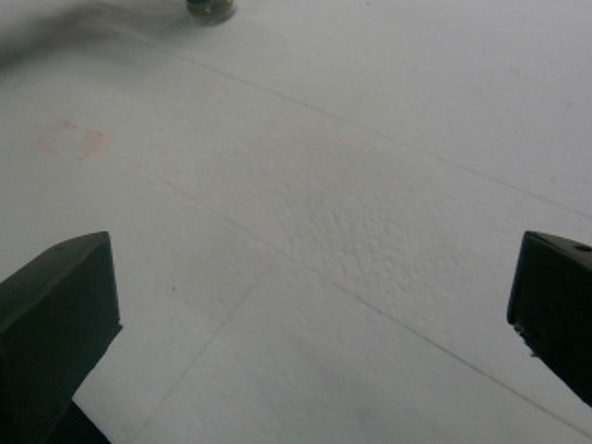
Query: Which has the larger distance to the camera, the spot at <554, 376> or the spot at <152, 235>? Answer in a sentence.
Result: Between the spot at <554, 376> and the spot at <152, 235>, the object deeper in the scene is the spot at <152, 235>.
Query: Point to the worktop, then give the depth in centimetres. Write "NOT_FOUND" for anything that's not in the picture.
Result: <346, 185>, 21.9 cm
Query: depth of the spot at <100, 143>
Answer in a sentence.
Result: The range from the camera to the spot at <100, 143> is 25.6 cm.
